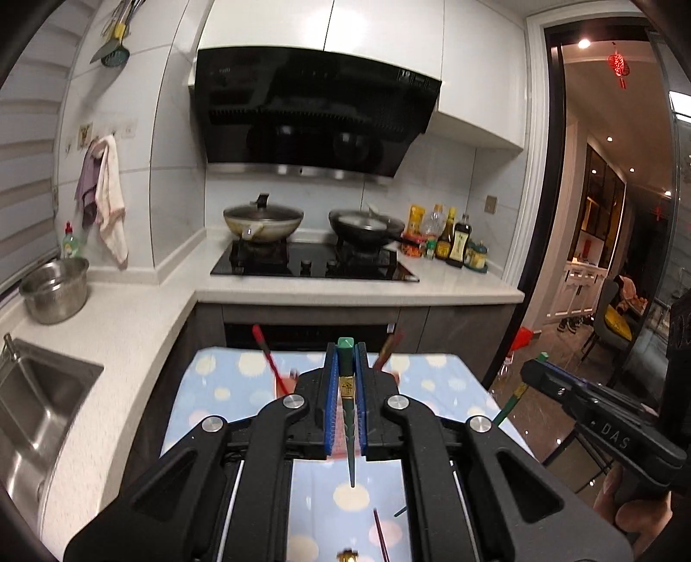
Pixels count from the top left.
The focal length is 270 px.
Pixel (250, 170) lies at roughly 108.2 centimeters from the camera.
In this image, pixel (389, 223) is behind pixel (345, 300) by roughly 23.3 centimeters.
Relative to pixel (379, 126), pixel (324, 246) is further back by 32.4 centimeters.
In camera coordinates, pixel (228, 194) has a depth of 115.3 centimeters.
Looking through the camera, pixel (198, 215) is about 106.0 centimeters away.
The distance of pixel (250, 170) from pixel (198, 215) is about 31.7 centimeters.
